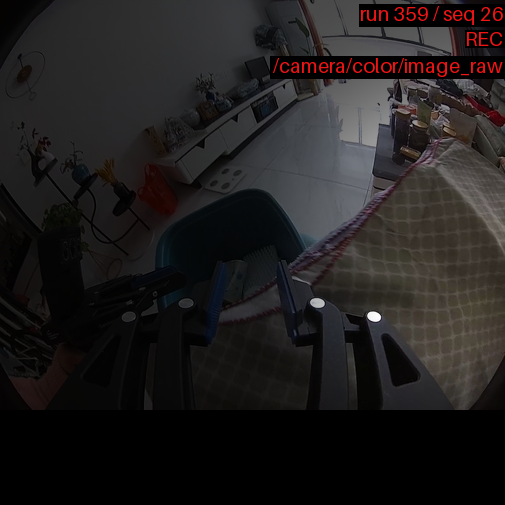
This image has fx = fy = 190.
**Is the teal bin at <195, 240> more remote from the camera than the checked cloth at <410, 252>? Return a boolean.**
true

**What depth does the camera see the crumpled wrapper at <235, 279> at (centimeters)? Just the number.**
33.0

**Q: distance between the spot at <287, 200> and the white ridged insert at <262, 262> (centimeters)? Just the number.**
88.1

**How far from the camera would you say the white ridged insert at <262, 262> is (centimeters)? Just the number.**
34.3

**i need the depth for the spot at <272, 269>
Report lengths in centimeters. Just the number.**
32.9

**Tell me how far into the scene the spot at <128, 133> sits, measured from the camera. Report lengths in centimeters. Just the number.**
123.1

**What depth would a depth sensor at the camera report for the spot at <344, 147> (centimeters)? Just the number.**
136.1

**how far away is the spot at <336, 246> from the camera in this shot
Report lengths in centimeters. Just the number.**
12.5

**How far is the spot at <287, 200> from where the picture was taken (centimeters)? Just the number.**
117.7

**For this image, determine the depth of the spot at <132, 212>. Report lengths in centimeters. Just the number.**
131.0

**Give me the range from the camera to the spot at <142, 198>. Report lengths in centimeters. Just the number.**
133.3

